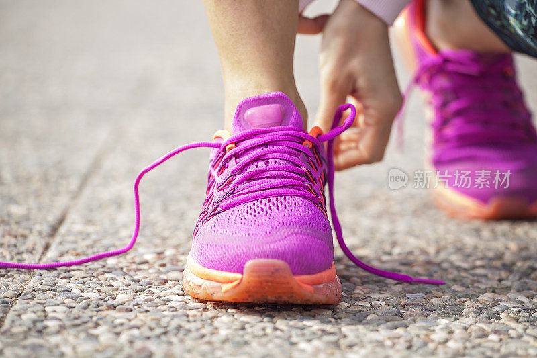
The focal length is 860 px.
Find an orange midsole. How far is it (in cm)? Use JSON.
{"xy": [236, 276], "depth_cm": 55.7}
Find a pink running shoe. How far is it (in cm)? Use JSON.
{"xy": [269, 211], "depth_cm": 57.9}
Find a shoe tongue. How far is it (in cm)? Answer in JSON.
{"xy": [266, 113], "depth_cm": 61.2}
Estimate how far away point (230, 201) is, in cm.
59.4
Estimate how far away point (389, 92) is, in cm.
68.0
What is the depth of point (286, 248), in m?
0.56
